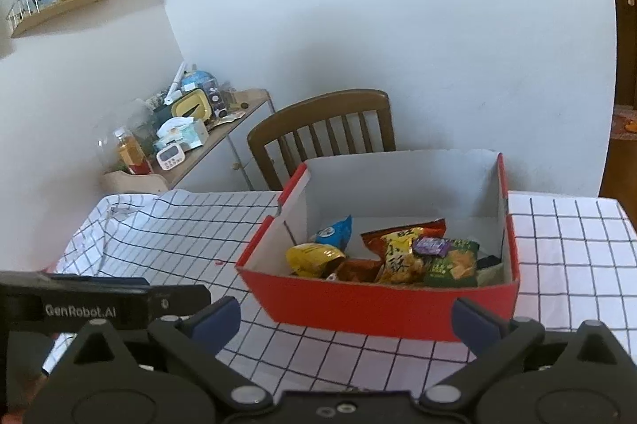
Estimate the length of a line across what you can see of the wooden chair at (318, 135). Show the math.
Real size: about 45.2 cm
Edge pixels: (254, 158), (391, 111)
Size in the image = sqrt((391 - 254)^2 + (158 - 111)^2) = 145 px
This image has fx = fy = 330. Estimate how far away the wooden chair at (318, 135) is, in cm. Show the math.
Distance from the camera = focal length * real size / size in the image = 330 * 45.2 / 145 = 102.9 cm
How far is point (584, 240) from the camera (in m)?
0.369
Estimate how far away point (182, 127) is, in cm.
89.1
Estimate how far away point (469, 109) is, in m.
1.042
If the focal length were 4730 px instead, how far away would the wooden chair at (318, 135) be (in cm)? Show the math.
Distance from the camera = focal length * real size / size in the image = 4730 * 45.2 / 145 = 1474.5 cm
